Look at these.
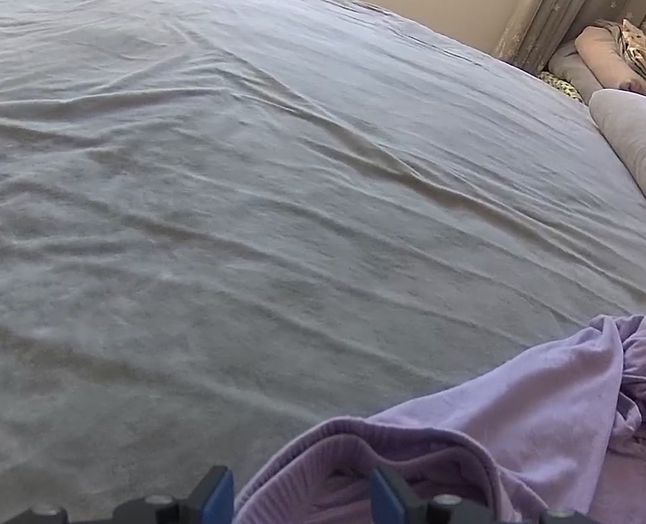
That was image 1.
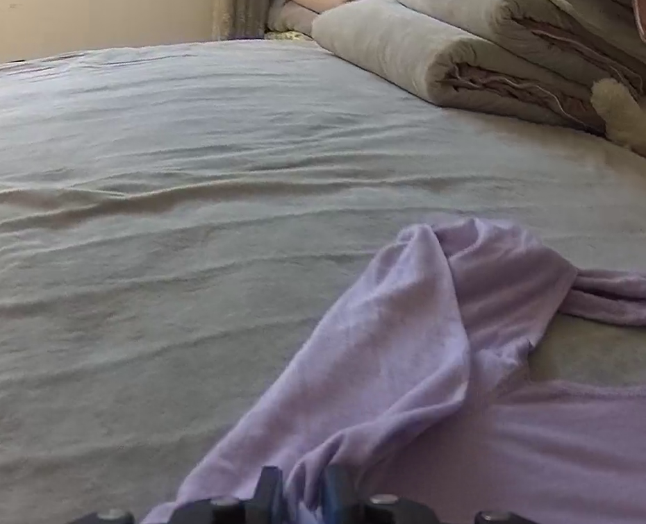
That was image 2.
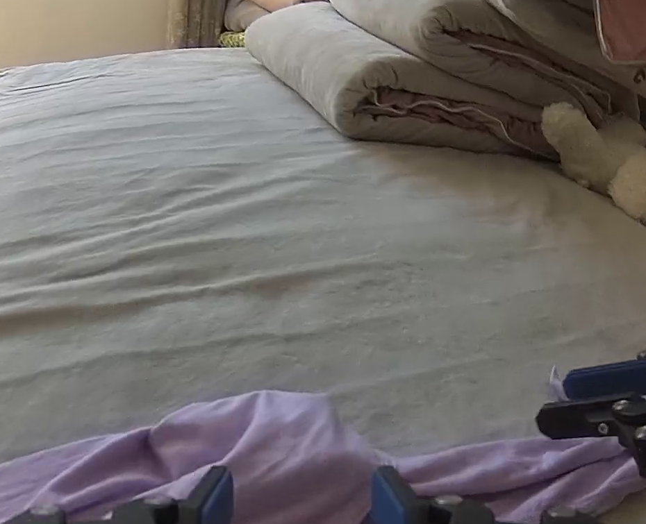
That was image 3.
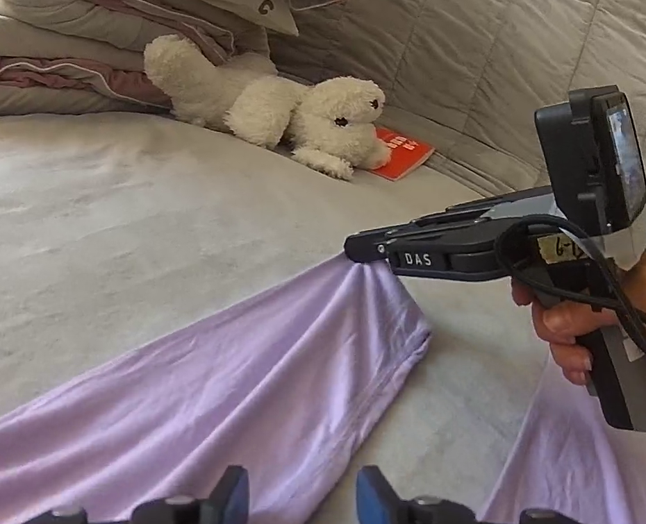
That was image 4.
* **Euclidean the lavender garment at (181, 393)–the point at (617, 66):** 84 cm
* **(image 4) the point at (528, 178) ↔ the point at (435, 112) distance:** 19 cm
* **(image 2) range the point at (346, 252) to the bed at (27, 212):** 25 cm
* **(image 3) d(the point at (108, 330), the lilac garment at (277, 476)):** 17 cm
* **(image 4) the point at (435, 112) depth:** 84 cm
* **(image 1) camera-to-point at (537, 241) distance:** 48 cm
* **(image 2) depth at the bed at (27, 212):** 36 cm
